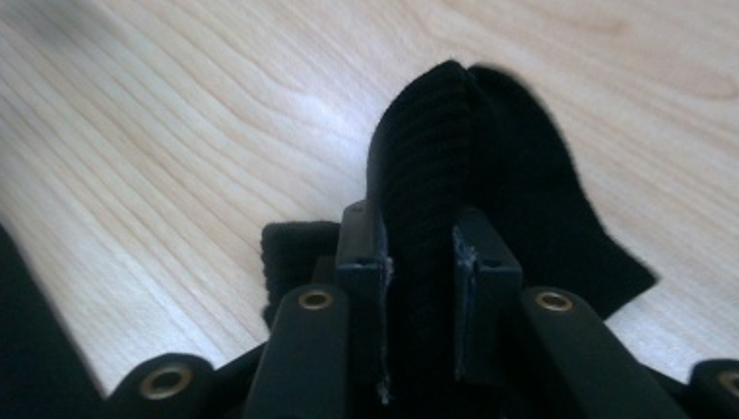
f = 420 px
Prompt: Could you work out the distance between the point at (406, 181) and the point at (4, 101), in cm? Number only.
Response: 15.4

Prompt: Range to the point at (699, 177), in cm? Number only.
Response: 12.7

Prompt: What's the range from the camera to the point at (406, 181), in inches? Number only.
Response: 3.5

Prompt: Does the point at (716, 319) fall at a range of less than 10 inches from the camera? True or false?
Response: true

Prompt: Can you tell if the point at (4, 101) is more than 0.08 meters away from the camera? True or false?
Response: true

